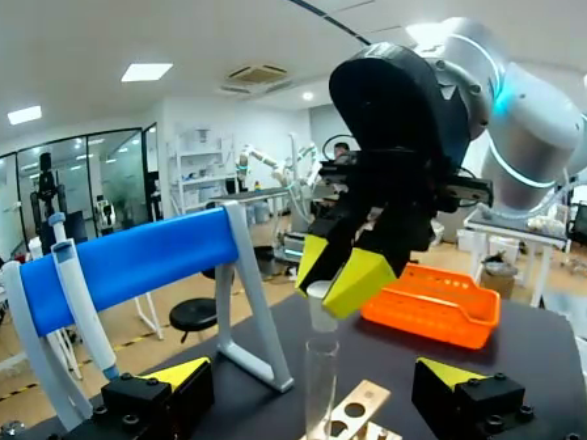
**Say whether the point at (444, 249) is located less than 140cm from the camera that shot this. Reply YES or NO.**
NO.

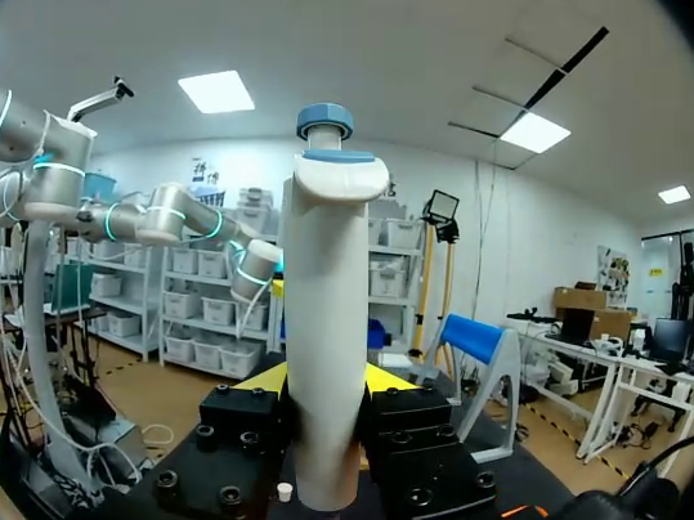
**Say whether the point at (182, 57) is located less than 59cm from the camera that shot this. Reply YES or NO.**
NO.

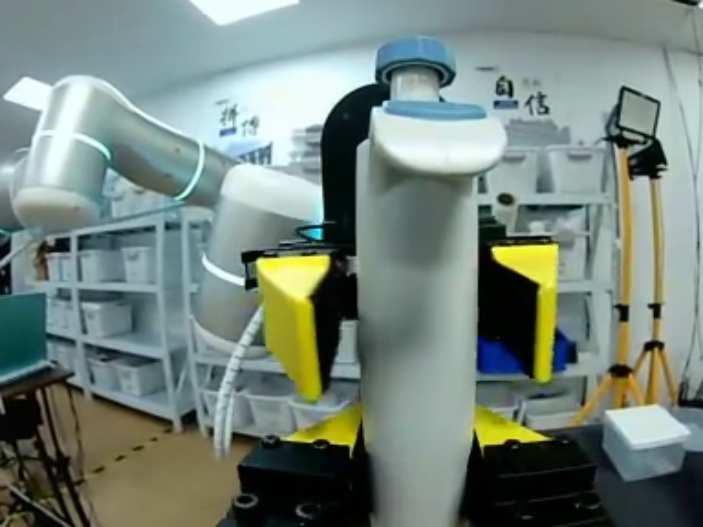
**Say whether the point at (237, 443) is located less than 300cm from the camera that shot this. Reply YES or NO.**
YES.

